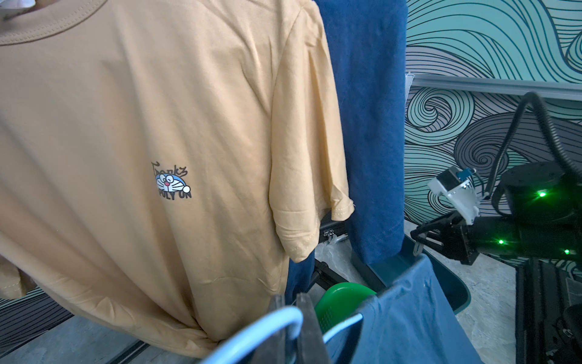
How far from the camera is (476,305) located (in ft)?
1.523

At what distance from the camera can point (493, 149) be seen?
1.887 feet

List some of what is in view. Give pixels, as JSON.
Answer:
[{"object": "pale hanger", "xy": [267, 321]}]

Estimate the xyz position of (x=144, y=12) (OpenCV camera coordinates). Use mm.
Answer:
(-102, -116, 146)

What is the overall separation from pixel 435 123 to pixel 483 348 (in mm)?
551

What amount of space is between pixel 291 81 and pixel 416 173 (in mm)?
732

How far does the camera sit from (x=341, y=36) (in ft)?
0.627

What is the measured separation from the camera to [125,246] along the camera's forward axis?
0.245 m

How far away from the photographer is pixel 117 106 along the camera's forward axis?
0.171 m

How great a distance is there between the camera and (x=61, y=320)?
446 millimetres

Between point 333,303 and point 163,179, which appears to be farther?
point 333,303

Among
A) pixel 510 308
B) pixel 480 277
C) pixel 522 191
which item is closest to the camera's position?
pixel 522 191

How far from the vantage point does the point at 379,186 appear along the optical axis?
234 millimetres

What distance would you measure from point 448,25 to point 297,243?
71.0cm

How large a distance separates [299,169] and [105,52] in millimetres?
174

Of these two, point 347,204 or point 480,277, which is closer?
point 347,204

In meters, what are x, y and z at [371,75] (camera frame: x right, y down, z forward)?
(0.083, -0.102, 0.201)

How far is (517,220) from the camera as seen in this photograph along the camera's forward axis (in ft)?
0.953
